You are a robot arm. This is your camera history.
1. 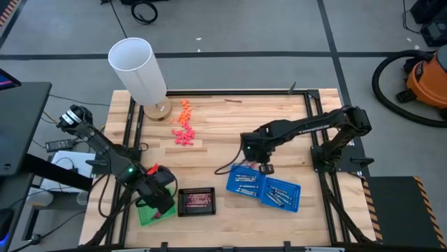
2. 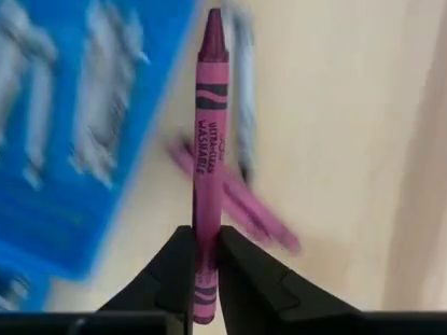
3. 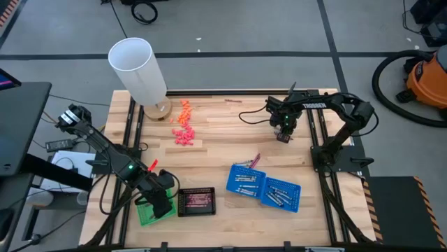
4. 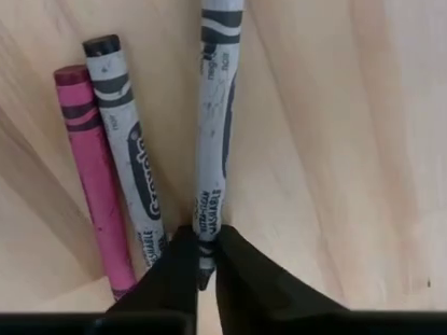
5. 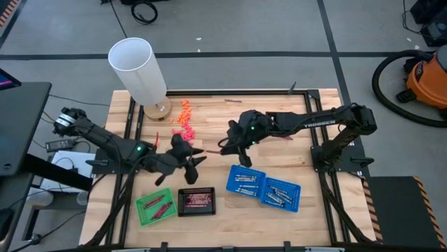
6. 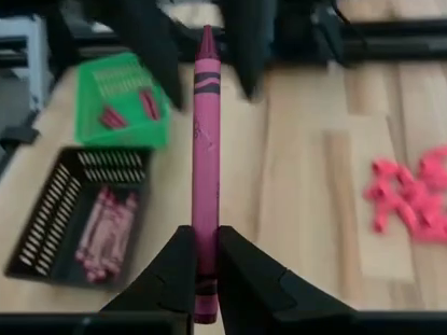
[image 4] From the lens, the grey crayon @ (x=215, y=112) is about 80 mm away.
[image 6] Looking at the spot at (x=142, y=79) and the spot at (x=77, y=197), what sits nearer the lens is the spot at (x=77, y=197).
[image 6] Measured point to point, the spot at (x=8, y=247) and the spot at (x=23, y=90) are 1870 mm apart.
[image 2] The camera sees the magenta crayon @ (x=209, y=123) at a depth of 91 mm.
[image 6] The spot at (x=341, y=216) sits 364 mm from the camera.
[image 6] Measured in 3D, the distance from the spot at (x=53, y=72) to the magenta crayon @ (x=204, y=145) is 553 mm.
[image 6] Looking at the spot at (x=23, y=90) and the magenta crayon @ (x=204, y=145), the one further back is the spot at (x=23, y=90).
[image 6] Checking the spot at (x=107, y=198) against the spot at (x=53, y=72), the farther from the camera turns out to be the spot at (x=53, y=72).
